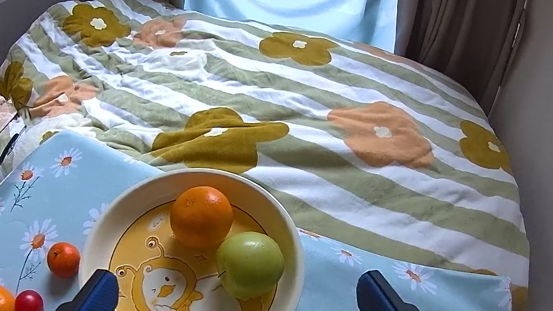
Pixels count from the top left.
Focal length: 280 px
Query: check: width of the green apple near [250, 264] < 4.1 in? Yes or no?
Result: Yes
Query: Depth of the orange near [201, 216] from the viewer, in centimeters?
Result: I'd say 24.0 cm.
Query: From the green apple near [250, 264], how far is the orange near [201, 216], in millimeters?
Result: Around 60 mm.
